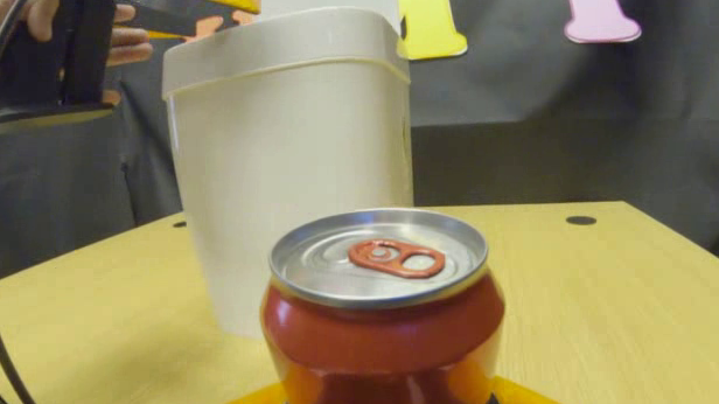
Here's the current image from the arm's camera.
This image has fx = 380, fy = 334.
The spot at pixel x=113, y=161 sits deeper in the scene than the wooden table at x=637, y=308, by 0.770 metres.
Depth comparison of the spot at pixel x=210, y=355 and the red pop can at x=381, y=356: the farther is the spot at pixel x=210, y=355.
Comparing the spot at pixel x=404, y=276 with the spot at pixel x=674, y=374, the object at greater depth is the spot at pixel x=674, y=374.
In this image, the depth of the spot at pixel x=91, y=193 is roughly 0.974 metres.
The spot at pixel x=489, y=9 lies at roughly 0.648 metres from the camera.
